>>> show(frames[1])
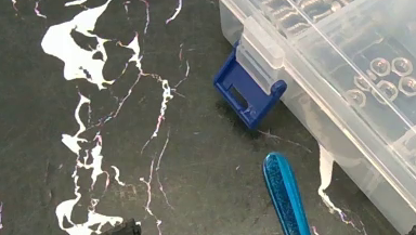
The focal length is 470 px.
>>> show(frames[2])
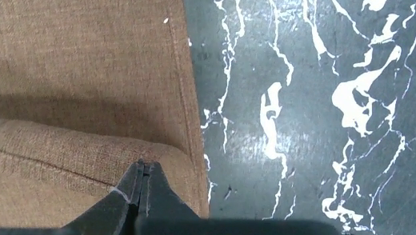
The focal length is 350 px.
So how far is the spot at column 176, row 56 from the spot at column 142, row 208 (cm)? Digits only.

14.7

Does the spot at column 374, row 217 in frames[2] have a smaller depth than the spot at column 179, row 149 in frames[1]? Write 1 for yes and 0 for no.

0

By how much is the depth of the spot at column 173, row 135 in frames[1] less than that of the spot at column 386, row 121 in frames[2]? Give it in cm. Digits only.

4.6

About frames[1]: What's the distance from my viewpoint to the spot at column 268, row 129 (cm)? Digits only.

19.5

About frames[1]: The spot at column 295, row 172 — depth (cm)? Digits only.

18.6

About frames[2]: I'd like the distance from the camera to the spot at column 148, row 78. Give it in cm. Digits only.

22.7

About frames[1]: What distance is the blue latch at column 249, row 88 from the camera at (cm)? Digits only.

18.4

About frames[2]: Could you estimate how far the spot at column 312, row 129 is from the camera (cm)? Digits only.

24.1

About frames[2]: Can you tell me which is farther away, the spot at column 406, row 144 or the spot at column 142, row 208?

spot at column 406, row 144

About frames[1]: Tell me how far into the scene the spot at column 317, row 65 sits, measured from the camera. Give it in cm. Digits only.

15.9

